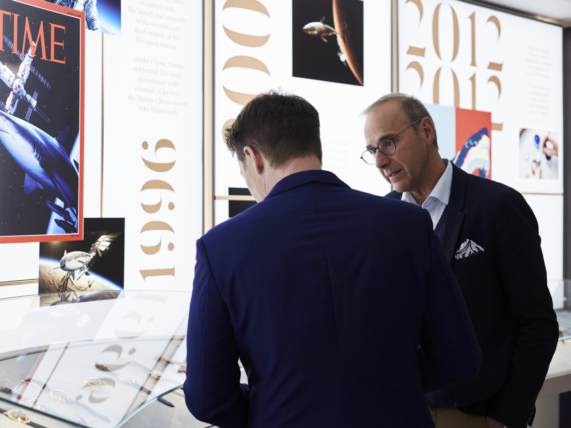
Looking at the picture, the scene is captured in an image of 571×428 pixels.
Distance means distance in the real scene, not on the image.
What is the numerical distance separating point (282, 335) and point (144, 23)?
2.27 metres

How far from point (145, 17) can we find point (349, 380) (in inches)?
93.4

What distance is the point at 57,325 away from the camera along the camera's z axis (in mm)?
1383

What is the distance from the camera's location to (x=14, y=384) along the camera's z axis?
1.03 meters

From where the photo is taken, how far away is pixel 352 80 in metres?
3.41

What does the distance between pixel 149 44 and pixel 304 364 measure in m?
2.25

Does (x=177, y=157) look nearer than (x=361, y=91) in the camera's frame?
Yes

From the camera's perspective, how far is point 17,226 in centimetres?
222

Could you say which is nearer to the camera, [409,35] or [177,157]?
[177,157]

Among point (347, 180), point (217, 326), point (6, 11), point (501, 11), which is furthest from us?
point (501, 11)

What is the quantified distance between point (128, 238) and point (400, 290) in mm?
1949

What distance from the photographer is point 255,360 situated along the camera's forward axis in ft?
2.99

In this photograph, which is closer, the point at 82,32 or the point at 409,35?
the point at 82,32

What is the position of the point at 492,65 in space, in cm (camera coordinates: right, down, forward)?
(171, -122, 407)

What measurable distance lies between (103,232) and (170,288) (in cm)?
49

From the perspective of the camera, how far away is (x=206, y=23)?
2819 mm

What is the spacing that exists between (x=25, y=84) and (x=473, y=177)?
6.44 ft

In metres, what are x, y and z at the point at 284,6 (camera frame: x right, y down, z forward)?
(-0.01, -1.32, 3.13)

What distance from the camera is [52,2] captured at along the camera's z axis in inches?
91.3

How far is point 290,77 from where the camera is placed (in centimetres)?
316

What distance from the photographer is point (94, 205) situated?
2.46 metres

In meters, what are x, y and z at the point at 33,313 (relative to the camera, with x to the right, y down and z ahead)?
(-0.75, 0.30, 1.47)

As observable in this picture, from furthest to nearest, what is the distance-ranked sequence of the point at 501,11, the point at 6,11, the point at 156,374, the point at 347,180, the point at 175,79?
the point at 501,11, the point at 347,180, the point at 175,79, the point at 6,11, the point at 156,374
